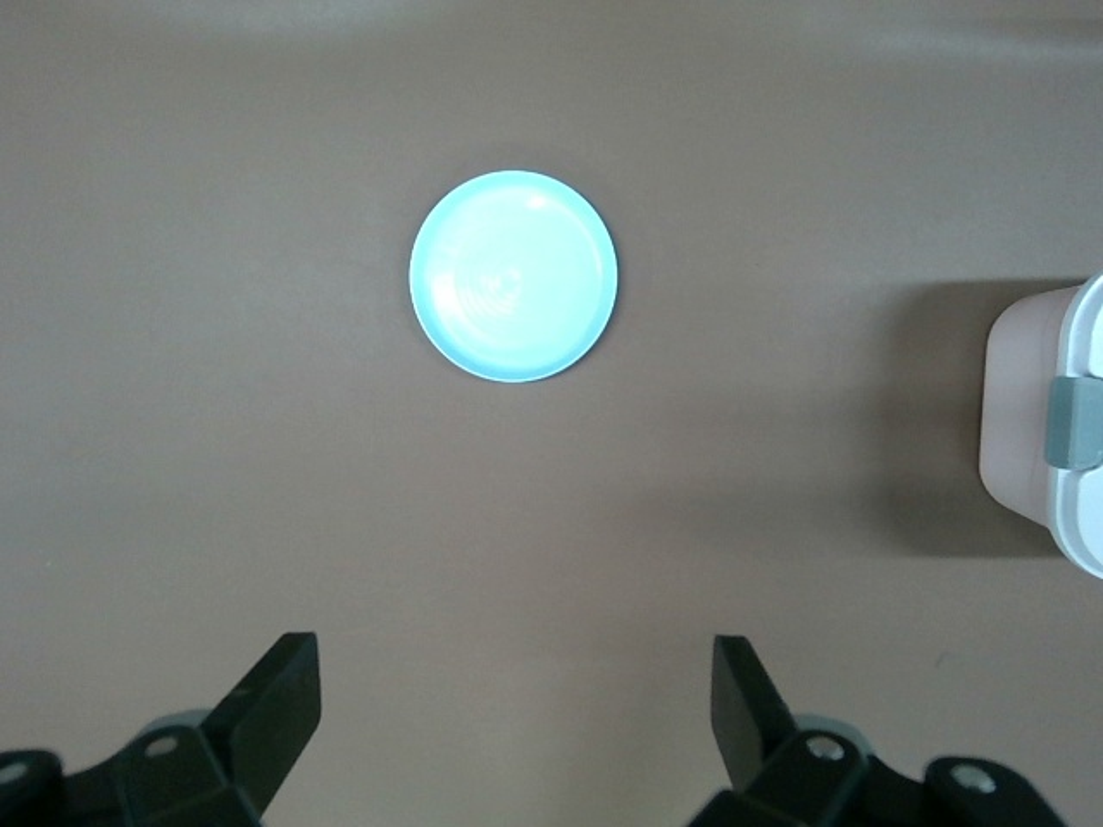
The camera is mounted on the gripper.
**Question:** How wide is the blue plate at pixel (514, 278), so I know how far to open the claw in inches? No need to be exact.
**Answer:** Around 7in

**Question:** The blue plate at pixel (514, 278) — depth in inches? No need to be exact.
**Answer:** Around 24in

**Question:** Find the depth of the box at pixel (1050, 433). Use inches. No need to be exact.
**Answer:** Around 19in

